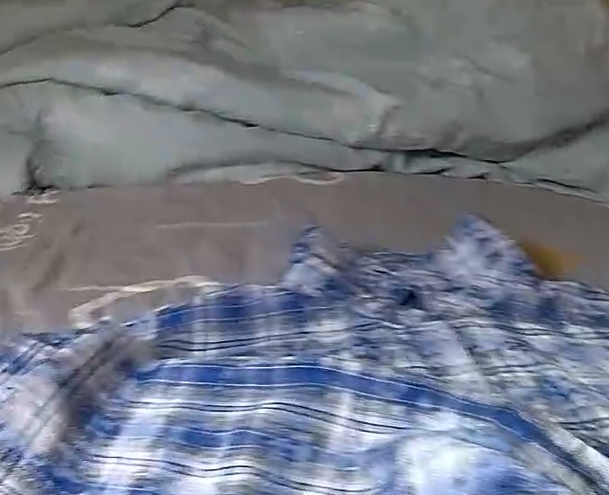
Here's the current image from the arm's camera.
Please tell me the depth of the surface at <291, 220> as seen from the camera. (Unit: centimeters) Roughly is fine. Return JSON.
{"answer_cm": 59}
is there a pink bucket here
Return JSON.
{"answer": false}
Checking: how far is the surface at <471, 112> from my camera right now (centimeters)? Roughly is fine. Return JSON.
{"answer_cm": 71}
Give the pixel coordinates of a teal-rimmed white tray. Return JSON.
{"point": null}
